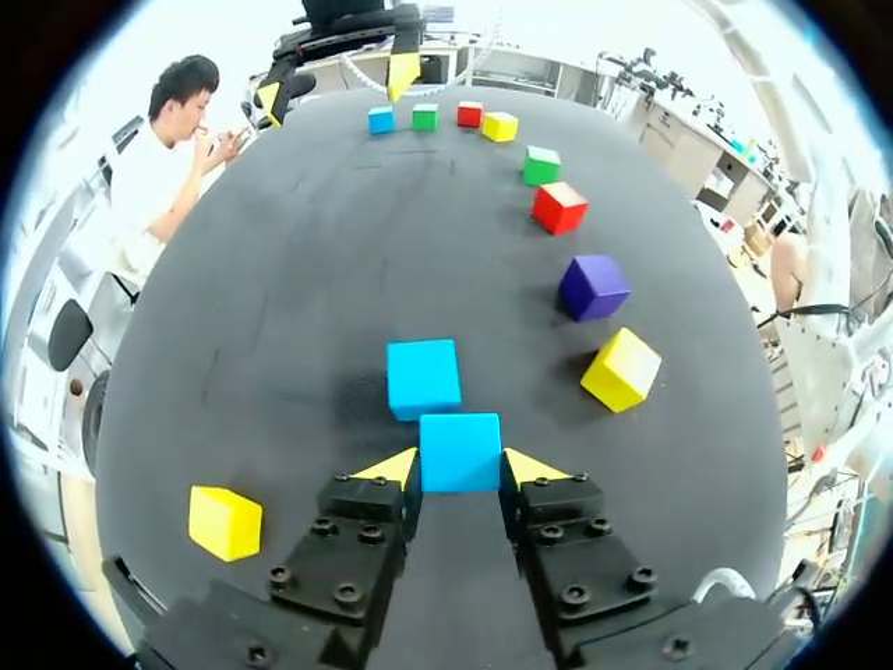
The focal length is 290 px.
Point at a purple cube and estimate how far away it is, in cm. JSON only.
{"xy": [593, 286], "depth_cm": 15.8}
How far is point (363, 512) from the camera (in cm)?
6.6
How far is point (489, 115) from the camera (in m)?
0.278
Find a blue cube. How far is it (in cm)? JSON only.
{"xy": [461, 445], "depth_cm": 10.4}
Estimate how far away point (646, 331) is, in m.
0.183
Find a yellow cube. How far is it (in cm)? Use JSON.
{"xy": [621, 373], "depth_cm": 13.3}
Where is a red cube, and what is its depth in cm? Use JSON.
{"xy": [560, 208], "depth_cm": 19.6}
